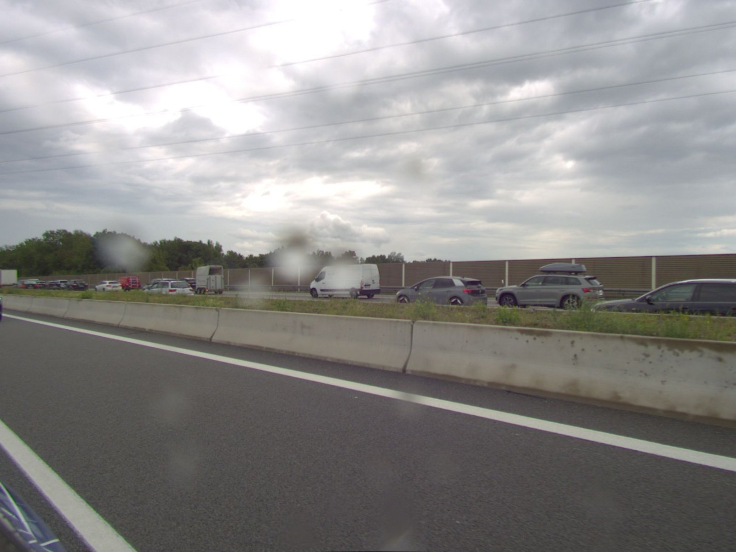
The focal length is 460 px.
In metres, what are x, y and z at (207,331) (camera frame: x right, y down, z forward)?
(-4.00, 1.34, 11.54)

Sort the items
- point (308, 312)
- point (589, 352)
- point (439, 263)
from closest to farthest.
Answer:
point (589, 352), point (308, 312), point (439, 263)

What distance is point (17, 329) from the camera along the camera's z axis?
15374 millimetres

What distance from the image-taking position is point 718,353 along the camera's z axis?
4.67 meters

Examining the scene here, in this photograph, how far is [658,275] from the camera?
1153 inches

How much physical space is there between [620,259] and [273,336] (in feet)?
93.4

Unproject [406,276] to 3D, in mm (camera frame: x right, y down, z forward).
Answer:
(3579, 26, 41832)

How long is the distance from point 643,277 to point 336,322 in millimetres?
28317

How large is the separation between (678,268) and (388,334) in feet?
93.4

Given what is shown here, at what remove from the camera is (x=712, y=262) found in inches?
1084

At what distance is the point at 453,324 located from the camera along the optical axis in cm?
720

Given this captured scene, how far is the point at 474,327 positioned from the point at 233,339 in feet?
20.2

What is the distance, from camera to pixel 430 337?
7051 mm

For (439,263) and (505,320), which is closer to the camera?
(505,320)

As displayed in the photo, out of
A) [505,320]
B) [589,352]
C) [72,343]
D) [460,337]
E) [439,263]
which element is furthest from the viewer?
[439,263]

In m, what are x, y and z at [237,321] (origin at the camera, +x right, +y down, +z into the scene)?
(-3.03, 1.03, 10.71)

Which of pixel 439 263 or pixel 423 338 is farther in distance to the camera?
pixel 439 263

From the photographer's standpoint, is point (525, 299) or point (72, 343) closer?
point (72, 343)

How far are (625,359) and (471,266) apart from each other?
3301 centimetres

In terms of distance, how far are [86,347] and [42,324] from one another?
832cm

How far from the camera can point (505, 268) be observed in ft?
118

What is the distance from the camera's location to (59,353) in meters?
9.90

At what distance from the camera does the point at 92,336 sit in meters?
13.0
